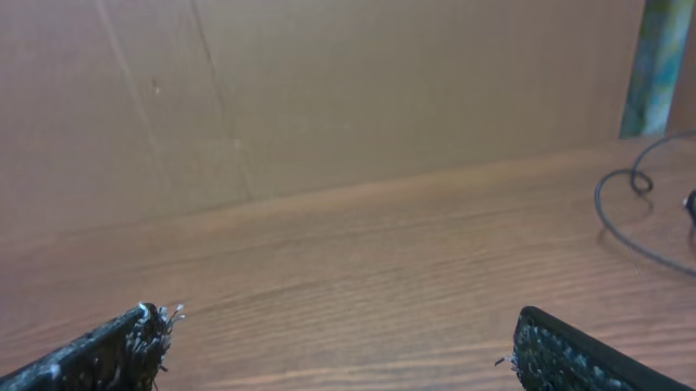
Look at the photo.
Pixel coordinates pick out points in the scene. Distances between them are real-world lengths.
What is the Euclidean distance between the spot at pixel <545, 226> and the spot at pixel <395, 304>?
Around 21.9 cm.
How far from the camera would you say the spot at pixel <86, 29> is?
Its depth is about 52.9 cm.
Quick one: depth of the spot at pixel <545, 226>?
Its depth is about 42.8 cm.
